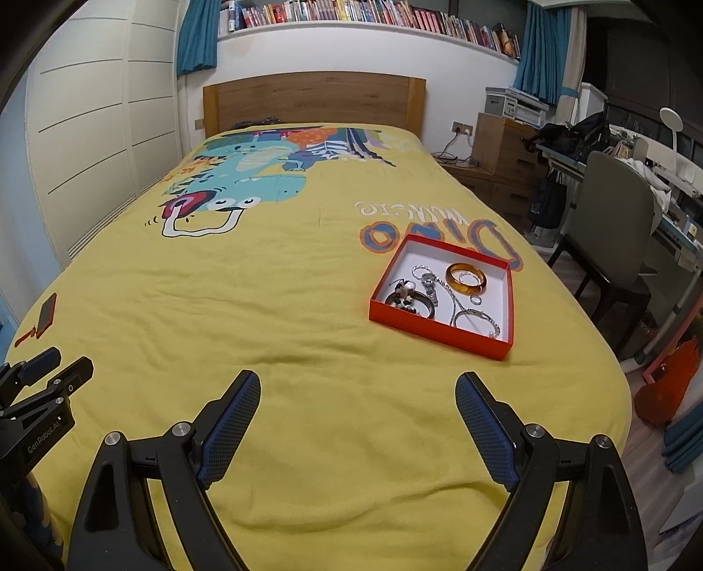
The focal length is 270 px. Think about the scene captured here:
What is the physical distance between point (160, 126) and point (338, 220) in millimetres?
1773

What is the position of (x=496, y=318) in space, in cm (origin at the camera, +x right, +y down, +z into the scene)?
(21.9, 3.0, 38.7)

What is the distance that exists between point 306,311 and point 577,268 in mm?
2158

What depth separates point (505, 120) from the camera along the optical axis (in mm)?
1255

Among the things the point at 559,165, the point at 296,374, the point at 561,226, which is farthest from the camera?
the point at 561,226

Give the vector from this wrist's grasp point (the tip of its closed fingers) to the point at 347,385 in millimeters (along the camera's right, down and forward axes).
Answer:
(-13, 61, 169)

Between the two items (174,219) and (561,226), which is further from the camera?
(561,226)

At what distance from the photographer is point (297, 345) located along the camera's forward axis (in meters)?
0.335

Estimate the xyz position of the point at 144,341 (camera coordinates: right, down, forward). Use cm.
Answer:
(-32.9, 6.4, 32.0)

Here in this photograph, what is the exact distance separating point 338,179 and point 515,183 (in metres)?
1.430

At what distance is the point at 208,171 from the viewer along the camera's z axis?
3.067 feet

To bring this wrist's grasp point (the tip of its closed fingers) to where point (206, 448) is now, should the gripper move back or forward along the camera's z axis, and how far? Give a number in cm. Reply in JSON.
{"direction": "back", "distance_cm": 6.7}

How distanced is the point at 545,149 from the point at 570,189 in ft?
1.551

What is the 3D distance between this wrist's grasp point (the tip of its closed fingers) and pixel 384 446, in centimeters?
15.6

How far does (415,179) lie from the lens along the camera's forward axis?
0.906m

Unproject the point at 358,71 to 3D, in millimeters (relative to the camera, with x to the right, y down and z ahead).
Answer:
(4, -1516, 1325)

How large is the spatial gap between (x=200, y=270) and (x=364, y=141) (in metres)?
1.185

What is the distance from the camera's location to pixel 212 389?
0.282m

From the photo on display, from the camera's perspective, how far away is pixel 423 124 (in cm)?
163.0

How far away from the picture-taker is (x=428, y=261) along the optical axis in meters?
0.492

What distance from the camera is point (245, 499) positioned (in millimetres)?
189

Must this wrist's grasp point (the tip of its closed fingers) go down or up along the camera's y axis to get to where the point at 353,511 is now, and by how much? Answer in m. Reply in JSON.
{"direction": "down", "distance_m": 0.153}

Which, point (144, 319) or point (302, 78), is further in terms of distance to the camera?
point (302, 78)

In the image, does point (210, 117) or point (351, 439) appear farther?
point (210, 117)

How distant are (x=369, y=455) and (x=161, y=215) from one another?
830 millimetres

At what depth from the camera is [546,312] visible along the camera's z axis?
15.88 inches

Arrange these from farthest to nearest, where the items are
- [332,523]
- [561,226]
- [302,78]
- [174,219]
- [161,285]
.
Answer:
[561,226]
[302,78]
[174,219]
[161,285]
[332,523]
